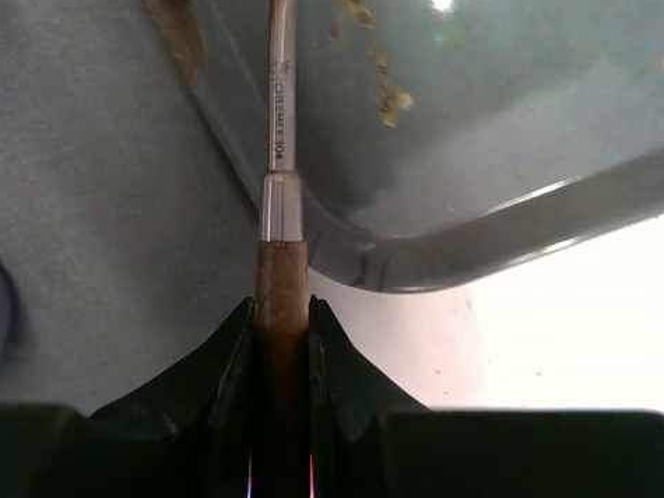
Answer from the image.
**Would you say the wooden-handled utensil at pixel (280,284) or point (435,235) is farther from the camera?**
point (435,235)

